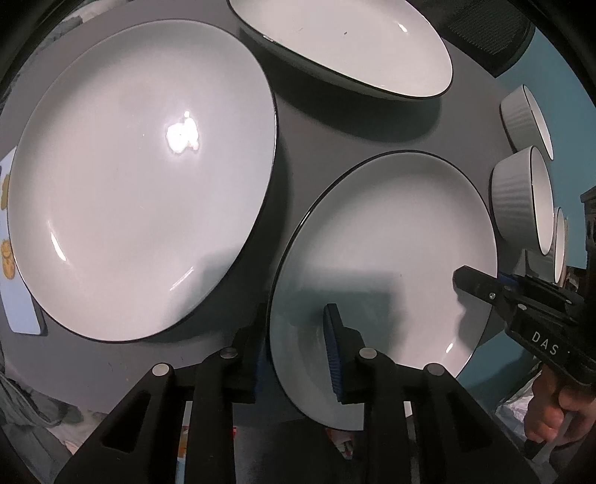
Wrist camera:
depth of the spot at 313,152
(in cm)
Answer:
Close to 15.9 centimetres.
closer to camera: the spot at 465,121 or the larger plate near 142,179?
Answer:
The larger plate near 142,179, I think.
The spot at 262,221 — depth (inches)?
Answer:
Maybe 6.0 inches.
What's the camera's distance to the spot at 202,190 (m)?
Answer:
Somewhere near 0.134 metres.
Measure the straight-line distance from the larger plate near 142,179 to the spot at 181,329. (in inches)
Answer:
Around 4.4 inches, point to point.
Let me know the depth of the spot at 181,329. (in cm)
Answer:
Roughly 14.5 centimetres.
